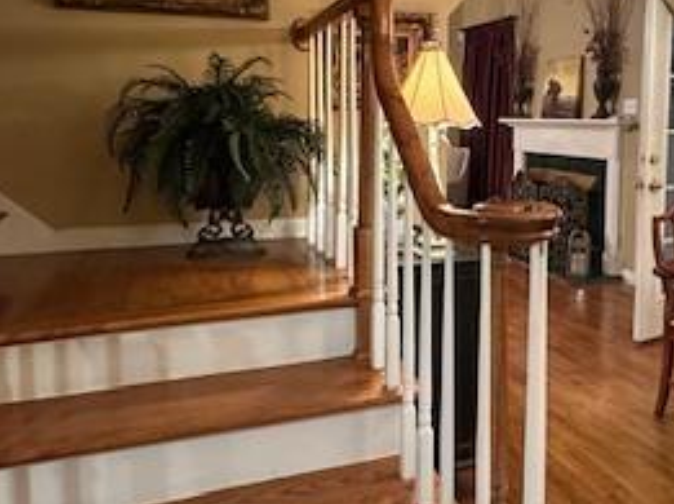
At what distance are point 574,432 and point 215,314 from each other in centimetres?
170

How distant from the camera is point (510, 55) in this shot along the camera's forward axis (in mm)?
6690

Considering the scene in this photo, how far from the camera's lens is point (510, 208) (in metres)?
1.34

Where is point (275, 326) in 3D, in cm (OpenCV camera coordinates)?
(-16, 20, 207)

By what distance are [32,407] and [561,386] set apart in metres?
2.38

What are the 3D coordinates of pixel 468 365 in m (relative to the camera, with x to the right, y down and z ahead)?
(0.49, 0.39, 2.43)

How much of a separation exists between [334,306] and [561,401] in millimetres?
1643

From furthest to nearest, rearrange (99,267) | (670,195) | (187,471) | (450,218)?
(670,195)
(99,267)
(187,471)
(450,218)

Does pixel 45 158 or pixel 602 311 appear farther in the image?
pixel 602 311

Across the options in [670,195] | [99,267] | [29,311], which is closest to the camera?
[29,311]

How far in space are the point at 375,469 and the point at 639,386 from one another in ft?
6.59

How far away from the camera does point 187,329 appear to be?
2028 millimetres

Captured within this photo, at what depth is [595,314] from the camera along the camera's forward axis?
4.48 m

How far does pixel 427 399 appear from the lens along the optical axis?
1.61 m

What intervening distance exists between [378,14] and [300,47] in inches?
50.6

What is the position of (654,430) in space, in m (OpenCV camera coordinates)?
(1.38, 0.76, 2.84)

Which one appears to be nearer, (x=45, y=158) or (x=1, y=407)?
(x=1, y=407)

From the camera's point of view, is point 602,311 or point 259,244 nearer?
point 259,244

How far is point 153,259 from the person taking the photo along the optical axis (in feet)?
9.02

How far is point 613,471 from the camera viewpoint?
2.56 m

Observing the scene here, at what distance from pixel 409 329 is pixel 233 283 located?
0.80 meters

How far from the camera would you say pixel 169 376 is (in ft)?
6.72

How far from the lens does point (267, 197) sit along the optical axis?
299 cm
